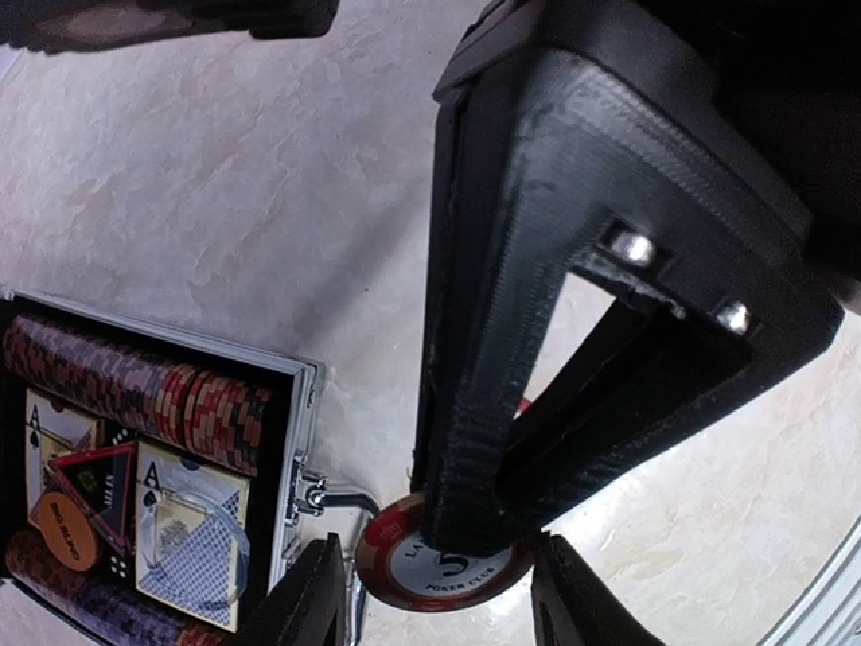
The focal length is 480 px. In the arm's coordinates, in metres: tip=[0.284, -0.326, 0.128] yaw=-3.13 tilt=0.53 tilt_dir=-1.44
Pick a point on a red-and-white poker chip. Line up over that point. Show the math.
Red-and-white poker chip: pixel (405, 572)
Spot straight below the gripper: (437, 559)
Offset right in the image ≈ -0.007 m
Offset up in the image ≈ -0.002 m
Image right, in the arm's axes = (cos(yaw), sin(yaw)) = (cos(-3.13), sin(-3.13)) = (-1.000, -0.012)
Image up, in the arm's axes = (-sin(yaw), cos(yaw)) = (0.012, -1.000)
Move = offset right × image right + offset up × image up = -0.007 × (-1.000, -0.012) + (-0.002) × (0.012, -1.000) = (0.007, 0.002) m
New position = tip + move = (0.284, -0.326) + (0.007, 0.002) = (0.291, -0.324) m
Distance to move = √(0.007² + 0.002²) = 0.007 m
Lined up before the move (within 0.02 m)? 0.007 < 0.02, so yes
